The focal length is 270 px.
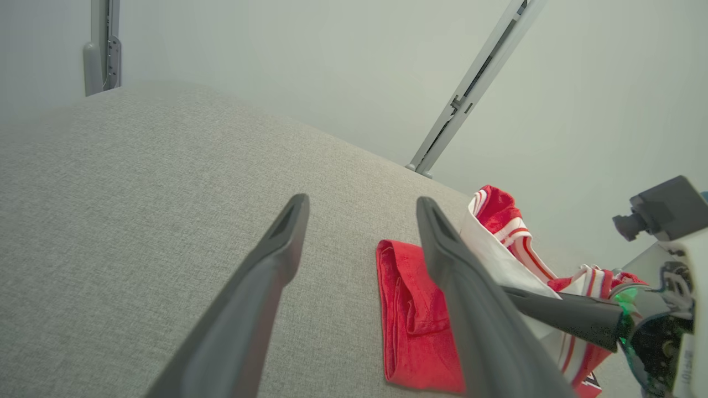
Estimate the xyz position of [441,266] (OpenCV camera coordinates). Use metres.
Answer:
(0.027, 0.023, 0.081)

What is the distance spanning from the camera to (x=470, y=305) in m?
0.066

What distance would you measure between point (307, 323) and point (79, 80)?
893 millimetres

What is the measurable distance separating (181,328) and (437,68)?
2.687ft

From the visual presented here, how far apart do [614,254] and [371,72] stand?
4.091 feet

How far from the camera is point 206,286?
202 millimetres

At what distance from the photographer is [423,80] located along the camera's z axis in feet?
2.587

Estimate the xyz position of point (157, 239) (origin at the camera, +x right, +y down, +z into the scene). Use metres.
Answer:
(-0.157, 0.041, 0.213)

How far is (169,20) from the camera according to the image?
28.80 inches

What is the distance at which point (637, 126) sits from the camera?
803 millimetres

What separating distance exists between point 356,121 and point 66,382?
2.669 ft

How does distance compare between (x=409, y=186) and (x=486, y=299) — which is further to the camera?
(x=409, y=186)

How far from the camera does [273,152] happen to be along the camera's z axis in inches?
14.40

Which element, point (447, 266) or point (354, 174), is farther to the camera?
point (354, 174)

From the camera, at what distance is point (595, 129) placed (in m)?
0.825

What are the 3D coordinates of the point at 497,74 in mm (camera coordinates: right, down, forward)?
(415, -329, 764)

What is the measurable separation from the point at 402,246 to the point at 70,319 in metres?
0.263

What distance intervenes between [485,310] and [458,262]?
0.015 m

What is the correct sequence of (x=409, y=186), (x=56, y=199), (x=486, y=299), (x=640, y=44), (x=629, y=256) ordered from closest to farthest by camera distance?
(x=486, y=299) < (x=56, y=199) < (x=409, y=186) < (x=640, y=44) < (x=629, y=256)

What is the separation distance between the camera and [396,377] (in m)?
0.204

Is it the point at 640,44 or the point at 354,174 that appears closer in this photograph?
the point at 354,174

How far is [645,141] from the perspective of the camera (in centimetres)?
82.5

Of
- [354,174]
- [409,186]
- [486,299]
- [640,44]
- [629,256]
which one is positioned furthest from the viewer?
[629,256]
